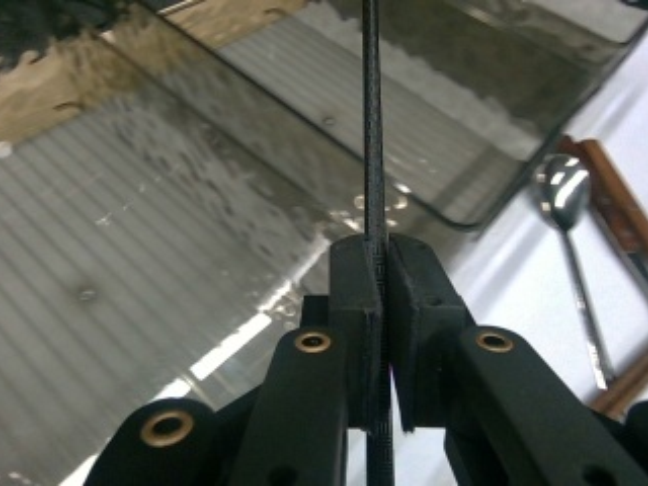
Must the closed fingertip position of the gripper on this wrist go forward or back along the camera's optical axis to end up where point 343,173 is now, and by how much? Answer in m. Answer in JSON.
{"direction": "forward", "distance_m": 0.083}

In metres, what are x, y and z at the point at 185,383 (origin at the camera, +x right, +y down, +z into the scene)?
(-0.062, 0.064, 0.199)

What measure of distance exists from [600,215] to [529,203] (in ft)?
0.144

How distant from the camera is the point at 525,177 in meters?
0.262

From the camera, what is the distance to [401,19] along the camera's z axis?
330mm

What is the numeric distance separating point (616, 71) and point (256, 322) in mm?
389

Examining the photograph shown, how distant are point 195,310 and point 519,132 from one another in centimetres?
25.1

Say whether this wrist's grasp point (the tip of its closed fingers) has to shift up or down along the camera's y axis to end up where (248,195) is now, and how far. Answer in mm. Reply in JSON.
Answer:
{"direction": "up", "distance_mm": 28}

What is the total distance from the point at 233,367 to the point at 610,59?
0.927ft

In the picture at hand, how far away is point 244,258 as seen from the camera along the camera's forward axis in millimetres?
236

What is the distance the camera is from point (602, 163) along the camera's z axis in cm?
29.6

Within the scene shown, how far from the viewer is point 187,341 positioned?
0.209 metres

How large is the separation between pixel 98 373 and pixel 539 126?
0.306 meters

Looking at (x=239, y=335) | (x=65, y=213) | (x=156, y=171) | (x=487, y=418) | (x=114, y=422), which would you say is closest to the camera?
(x=487, y=418)

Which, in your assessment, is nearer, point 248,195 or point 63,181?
point 248,195

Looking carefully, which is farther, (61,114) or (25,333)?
(61,114)

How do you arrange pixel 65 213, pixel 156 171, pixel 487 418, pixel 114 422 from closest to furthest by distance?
pixel 487 418 → pixel 114 422 → pixel 65 213 → pixel 156 171

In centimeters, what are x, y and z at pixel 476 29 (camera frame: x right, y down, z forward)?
(10.6, -14.8, 29.9)

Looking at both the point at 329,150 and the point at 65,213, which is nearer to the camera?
the point at 329,150

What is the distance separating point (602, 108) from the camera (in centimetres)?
35.0

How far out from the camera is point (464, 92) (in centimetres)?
32.6

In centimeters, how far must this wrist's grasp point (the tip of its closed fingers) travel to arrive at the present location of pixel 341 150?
8.7

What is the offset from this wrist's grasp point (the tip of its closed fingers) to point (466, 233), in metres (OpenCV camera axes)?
(0.042, -0.010, 0.058)

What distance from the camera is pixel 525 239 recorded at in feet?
0.877

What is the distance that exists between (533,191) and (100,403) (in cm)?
27.6

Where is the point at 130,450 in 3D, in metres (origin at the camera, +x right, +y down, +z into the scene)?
(-0.023, 0.025, 0.052)

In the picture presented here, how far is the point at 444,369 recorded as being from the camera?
0.074 metres
